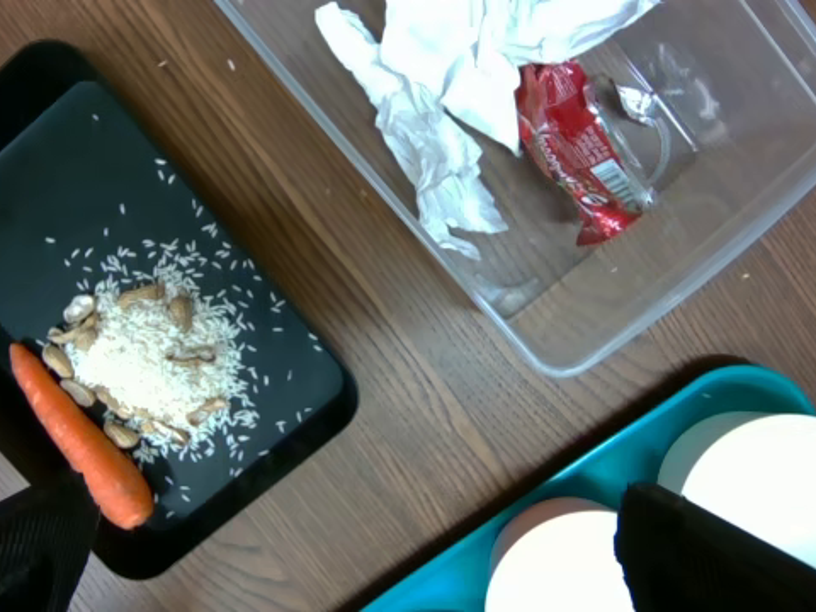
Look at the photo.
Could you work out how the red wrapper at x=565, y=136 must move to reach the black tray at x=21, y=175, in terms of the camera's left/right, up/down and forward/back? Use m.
left: 0.320 m / down: 0.017 m / forward: 0.021 m

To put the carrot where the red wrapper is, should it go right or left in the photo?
right

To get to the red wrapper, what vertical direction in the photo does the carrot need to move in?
up

